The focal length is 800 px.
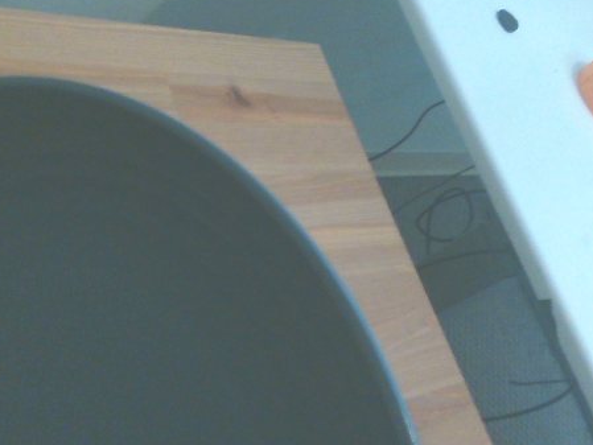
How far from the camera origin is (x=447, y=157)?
193.9 centimetres

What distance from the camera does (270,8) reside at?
3.783 ft

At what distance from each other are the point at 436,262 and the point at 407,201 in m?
0.951

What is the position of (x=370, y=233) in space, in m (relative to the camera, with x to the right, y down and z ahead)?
(0.059, 0.008, 0.648)

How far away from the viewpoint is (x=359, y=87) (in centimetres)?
145.9

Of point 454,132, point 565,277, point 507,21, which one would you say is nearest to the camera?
point 565,277

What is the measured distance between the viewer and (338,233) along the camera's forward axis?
62.6 cm

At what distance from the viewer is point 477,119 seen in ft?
2.596

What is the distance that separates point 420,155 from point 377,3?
0.669 metres

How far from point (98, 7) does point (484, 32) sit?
48.0cm

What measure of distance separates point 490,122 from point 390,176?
43.84 inches

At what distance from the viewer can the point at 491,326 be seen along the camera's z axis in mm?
1941

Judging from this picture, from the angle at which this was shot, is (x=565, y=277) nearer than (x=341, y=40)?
Yes

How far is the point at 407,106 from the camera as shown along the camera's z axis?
1.602 m

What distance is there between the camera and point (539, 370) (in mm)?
1949

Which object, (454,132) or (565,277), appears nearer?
(565,277)

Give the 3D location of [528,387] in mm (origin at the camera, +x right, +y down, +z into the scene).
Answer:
(534, 380, 1903)

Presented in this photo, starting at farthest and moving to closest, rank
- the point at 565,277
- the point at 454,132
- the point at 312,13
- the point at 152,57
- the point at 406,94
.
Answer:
the point at 454,132
the point at 406,94
the point at 312,13
the point at 565,277
the point at 152,57

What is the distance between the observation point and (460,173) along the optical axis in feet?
6.502

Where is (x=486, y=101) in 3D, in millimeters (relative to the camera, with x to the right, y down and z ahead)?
(191, -123, 819)

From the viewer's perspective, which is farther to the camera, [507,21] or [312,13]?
[312,13]

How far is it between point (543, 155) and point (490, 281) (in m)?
0.167

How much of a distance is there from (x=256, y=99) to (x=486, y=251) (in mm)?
391
